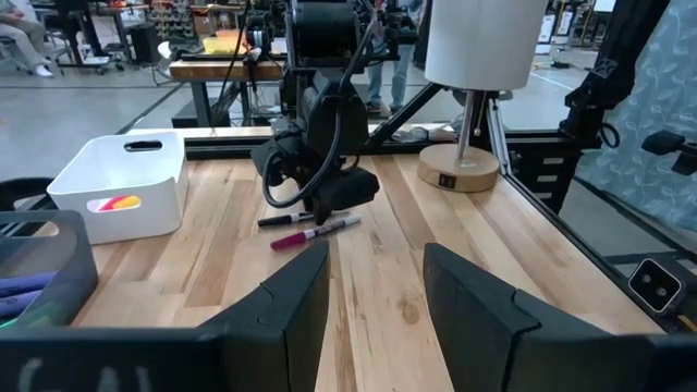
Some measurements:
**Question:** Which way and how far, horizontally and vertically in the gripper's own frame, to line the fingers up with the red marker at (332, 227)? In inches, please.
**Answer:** Go 1.4 in to the left and 5.9 in down.

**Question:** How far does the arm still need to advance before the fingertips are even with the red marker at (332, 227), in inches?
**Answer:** Close to 13.9 in.

